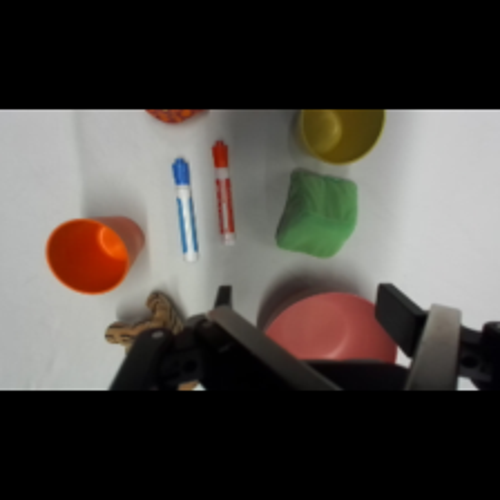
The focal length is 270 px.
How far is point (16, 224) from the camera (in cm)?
32.9
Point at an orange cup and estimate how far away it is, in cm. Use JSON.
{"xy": [88, 255], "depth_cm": 31.1}
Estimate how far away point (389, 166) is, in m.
0.34
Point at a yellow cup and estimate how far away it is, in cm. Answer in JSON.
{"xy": [331, 137], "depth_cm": 32.0}
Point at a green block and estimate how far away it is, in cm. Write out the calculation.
Position in the image: (320, 215)
Endpoints: (311, 253), (328, 177)
Span in the image = sqrt((328 - 311)**2 + (253 - 177)**2) = 78 px
Actual span ~ 9.3 cm
Distance = focal length * actual span / span in the image = 270 * 9.3 / 78 = 32.2 cm
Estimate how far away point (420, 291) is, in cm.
38.1
